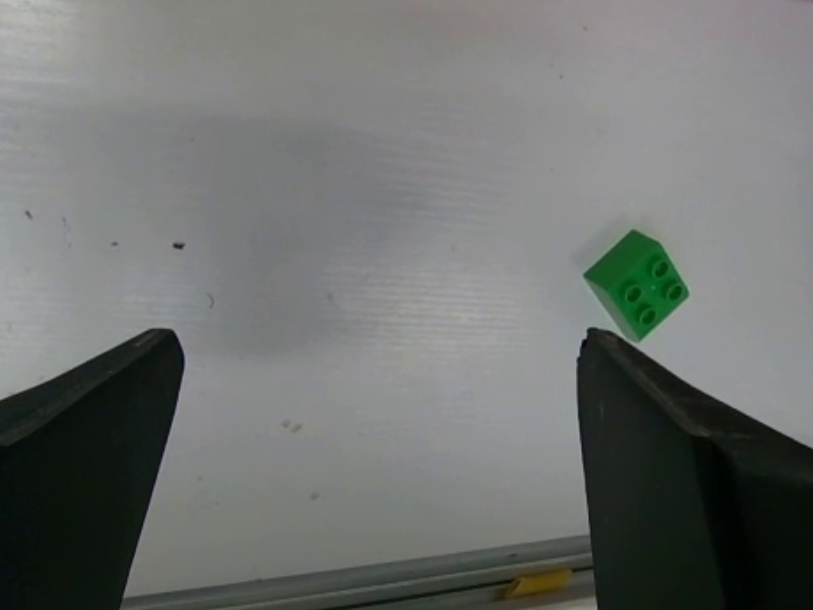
Must the end effector translate rightward to align with the metal rail at (350, 594)? Reply YES or NO. NO
From this vantage point, how far off is the metal rail at (350, 594)? Reply in plain English. Looking through the camera, the metal rail at (350, 594) is about 34.6 centimeters away.
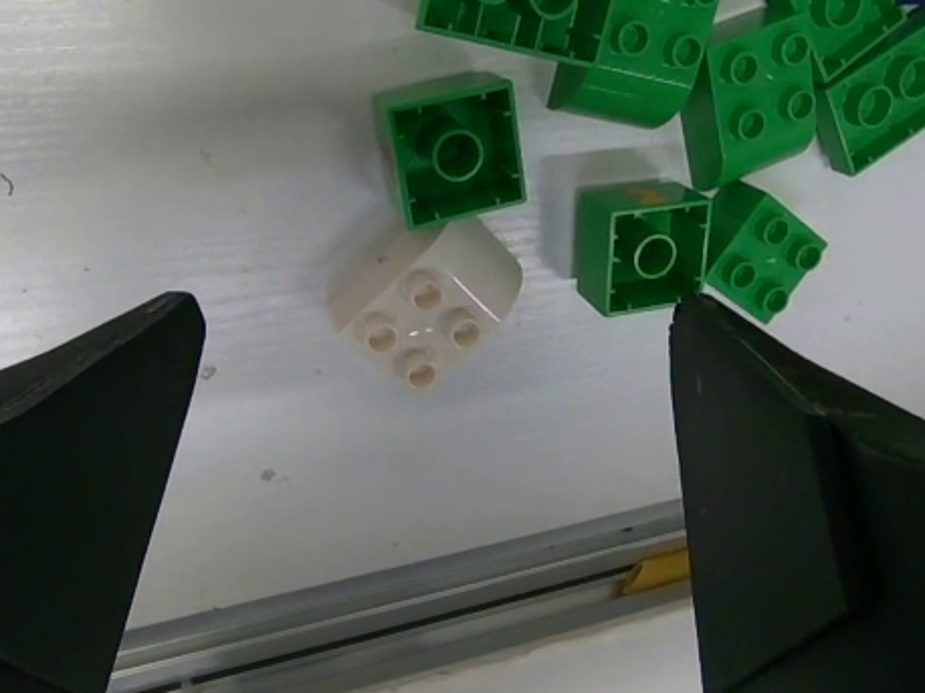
From this vantage point, how far off is the white brick at (425, 302)? Reply in plain English. Looking through the camera, the white brick at (425, 302) is about 20.6 centimeters away.
